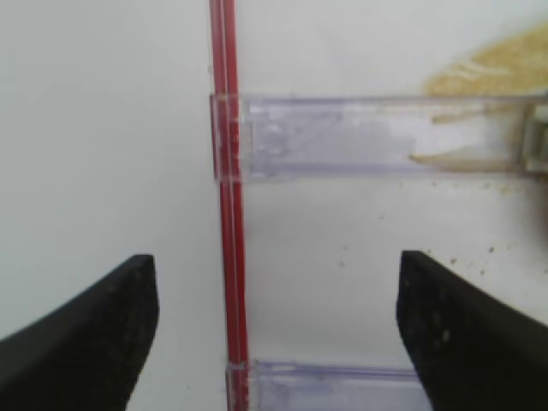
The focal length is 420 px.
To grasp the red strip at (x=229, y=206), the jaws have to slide left.
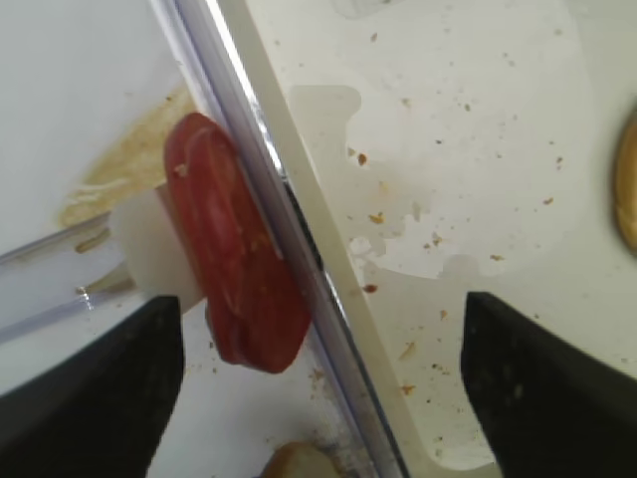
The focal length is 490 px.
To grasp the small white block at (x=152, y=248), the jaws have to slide left.
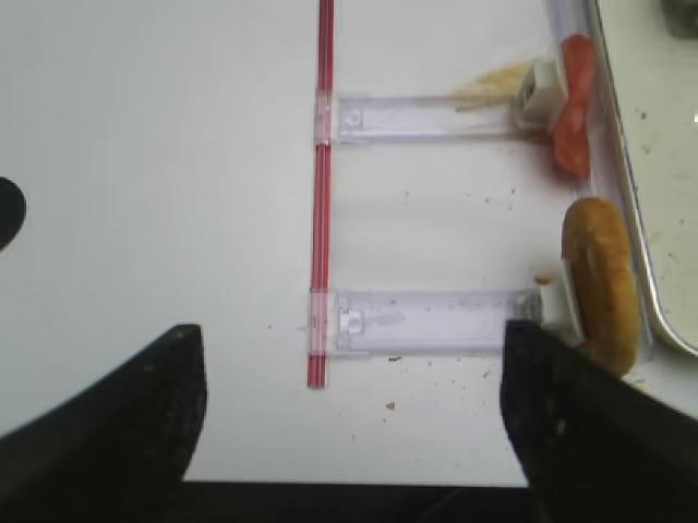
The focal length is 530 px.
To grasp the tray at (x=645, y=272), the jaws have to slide right.
